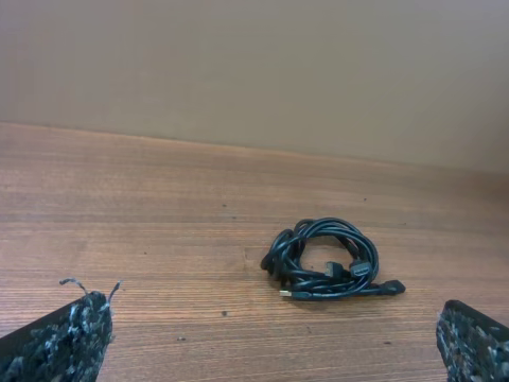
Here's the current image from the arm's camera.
From the camera's viewpoint, the closer of the spot at (70, 245) and the plain beige wall @ (279, 74) is the spot at (70, 245).
The distance between the lens and the spot at (367, 148) is 67 cm.
The 3D distance between the plain beige wall @ (279, 74) and the spot at (262, 41) comes to 6 cm.
Comparing how far the spot at (319, 322) and the spot at (317, 152) are from the camera, the nearer is the spot at (319, 322).
In this image, the spot at (262, 41) is behind the spot at (333, 348) by roughly 26 cm.
Measured from the camera, the spot at (45, 41) is 52 cm away.
The vector from the spot at (317, 152) to the spot at (319, 322) has a length of 40 cm.
